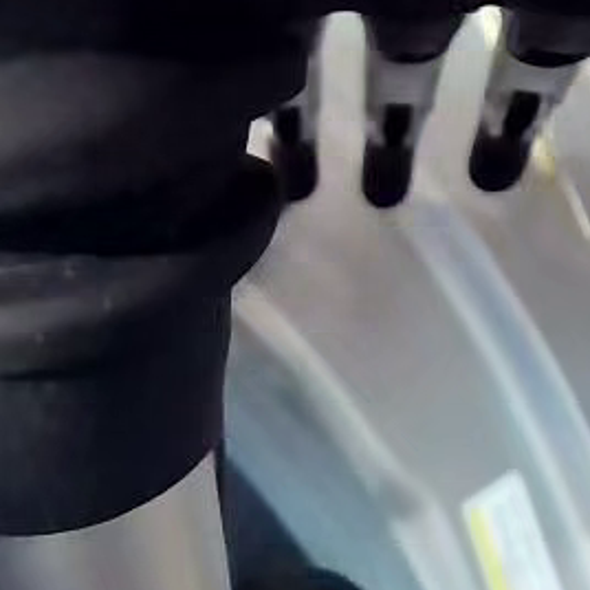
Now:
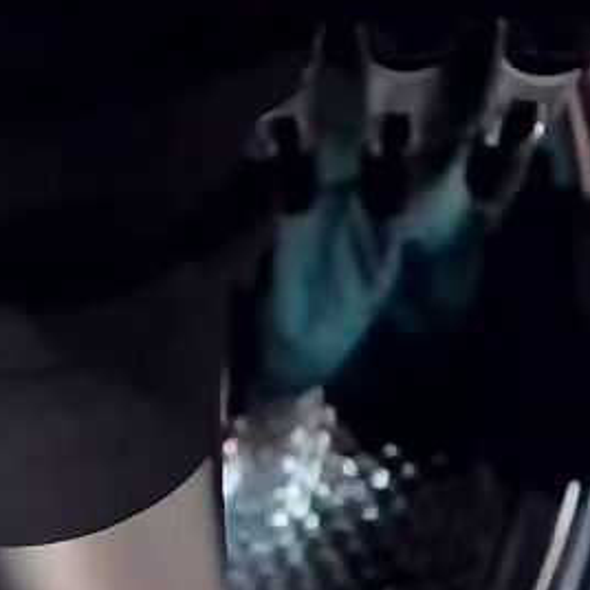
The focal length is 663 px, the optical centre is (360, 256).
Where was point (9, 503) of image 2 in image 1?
on the gripper
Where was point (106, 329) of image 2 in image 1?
on the gripper
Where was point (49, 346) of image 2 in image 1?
on the gripper
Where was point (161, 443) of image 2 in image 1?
on the gripper
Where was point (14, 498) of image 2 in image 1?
on the gripper
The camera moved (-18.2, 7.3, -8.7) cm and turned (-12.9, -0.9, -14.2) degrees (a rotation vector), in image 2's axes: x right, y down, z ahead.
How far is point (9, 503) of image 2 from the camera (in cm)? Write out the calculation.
Match in image 1: it moves with the camera, so can't triangulate
Depth by eye ≈ 6.4 cm
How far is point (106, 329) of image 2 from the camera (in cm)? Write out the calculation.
Match in image 1: it moves with the camera, so can't triangulate
Depth by eye ≈ 5.9 cm
